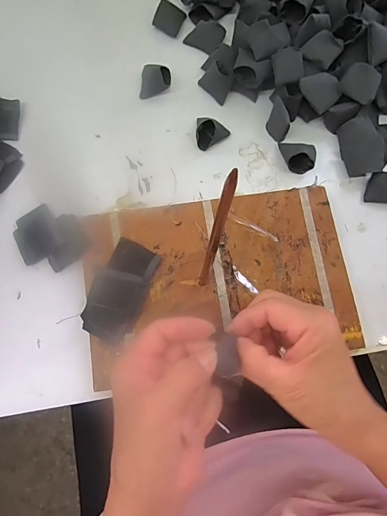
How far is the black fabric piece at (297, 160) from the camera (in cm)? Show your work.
Opposite edges: (279, 151), (316, 151)
True span ≈ 4.1 cm
Span in the image = 316 − 279 = 37 px
Focal length ≈ 340 px
Depth = focal length × true span / span in the image = 340 × 4.1 / 37 = 37.7 cm
